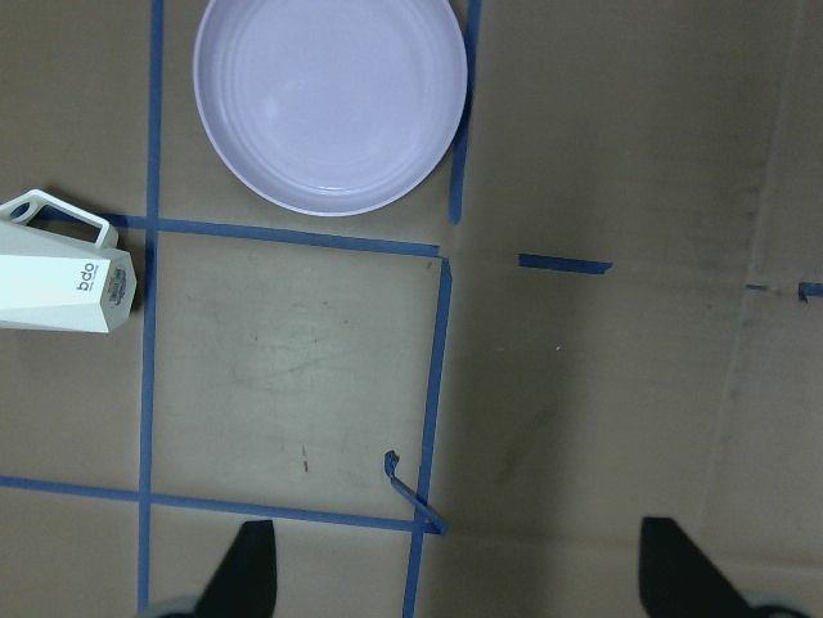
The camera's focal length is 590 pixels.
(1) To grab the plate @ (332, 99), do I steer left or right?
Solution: I'd say left.
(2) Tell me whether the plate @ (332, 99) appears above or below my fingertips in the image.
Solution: The plate @ (332, 99) appears above the fingertips in the image.
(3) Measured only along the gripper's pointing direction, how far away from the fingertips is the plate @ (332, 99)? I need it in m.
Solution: About 0.313 metres along the axis.
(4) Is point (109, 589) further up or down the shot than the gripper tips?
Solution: In the shot, point (109, 589) appears further down.
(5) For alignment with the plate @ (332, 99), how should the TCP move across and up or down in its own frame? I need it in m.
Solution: You'd move 0.075 metres to the left and 0.186 metres up.
